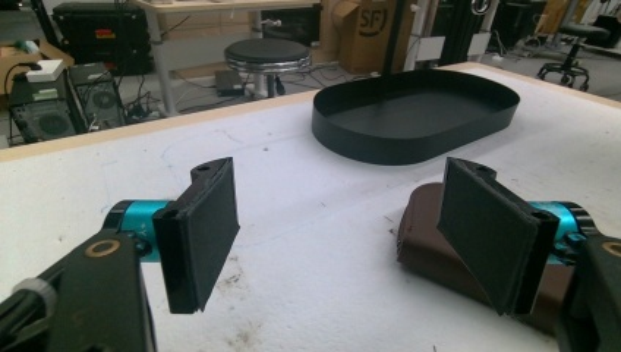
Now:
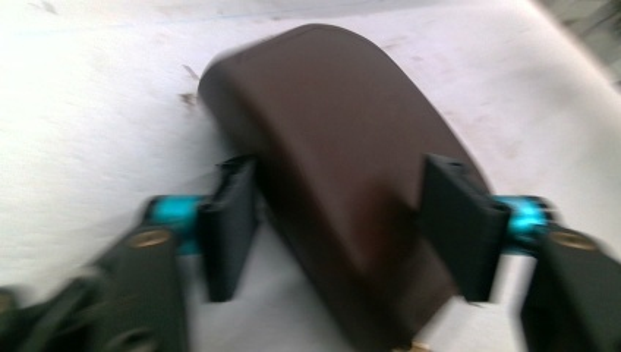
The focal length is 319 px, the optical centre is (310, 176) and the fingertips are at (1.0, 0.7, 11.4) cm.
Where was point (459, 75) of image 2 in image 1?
[553, 183]
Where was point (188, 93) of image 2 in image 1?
[391, 229]
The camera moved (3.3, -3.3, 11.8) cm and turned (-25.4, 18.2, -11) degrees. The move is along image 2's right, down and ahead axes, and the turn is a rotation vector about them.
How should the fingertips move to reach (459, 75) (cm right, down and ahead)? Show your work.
In image 1: (553, 183)
Lens distortion: small, but there's too little parallax to triangulate reliably
Depth by eye ≈ 22.0 cm
Right of the camera = (x - centre x) * depth / focal length = (459 - 310) * 22.0 / 319 = 10.3 cm
Down from the camera = (y - centre y) * depth / focal length = (75 - 176) * 22.0 / 319 = -7.0 cm
From the fingertips = (right, down, depth) - fingertips = (10.3, -7.0, 22.0) - (1.0, 0.7, 11.4) = (9.3, -7.7, 10.6) cm
Between the fingers? no
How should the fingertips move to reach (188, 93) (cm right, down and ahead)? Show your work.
In image 1: (391, 229)
Lens distortion: small
With the camera's turn undone = (391, 229) rotated by (25.4, -18.2, 11) degrees = (290, 90)
Disparity in x = 290 - 188 = 102 px
Pixels from centre = 290 - 310 = -20 px
Depth = (focal length * move right - pixels from centre * move ahead) / disparity = (319 * 3.3 - (-20) * 11.8) / 102 = (1052.7 - (-236)) / 102 = 1288.7 / 102 = 12.6 cm
Right of the camera = (x - centre x) * depth / focal length = (188 - 310) * 12.6 / 319 = -4.8 cm
Down from the camera = (y - centre y) * depth / focal length = (93 - 176) * 12.6 / 319 = -3.3 cm
From the fingertips = (right, down, depth) - fingertips = (-4.8, -3.3, 12.6) - (1.0, 0.7, 11.4) = (-5.8, -4.0, 1.2) cm
Between the fingers? no
